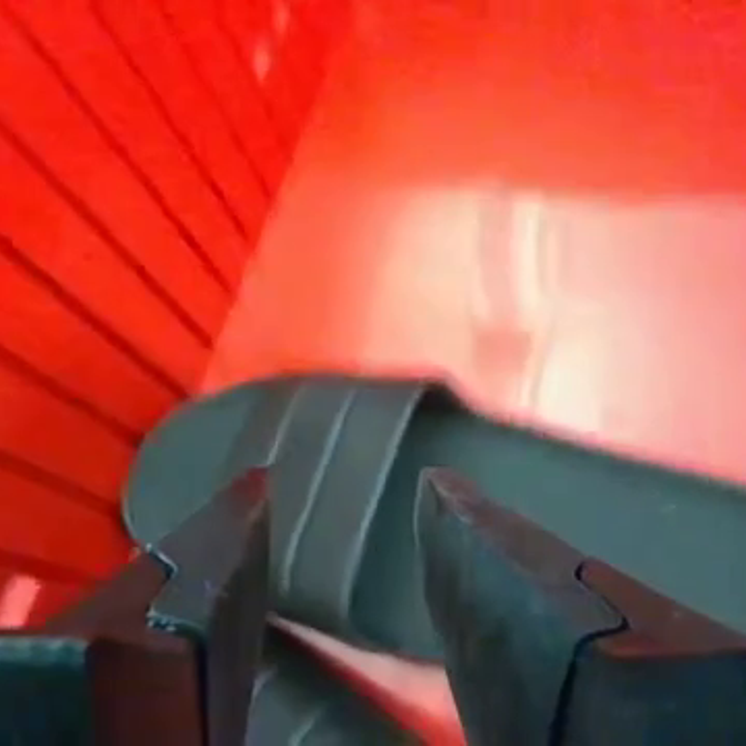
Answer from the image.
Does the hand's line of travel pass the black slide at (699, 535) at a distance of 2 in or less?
no
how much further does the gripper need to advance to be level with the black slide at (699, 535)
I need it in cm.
about 8.1 cm
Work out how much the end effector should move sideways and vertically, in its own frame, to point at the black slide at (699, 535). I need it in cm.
11.8 cm right, then 6.0 cm down
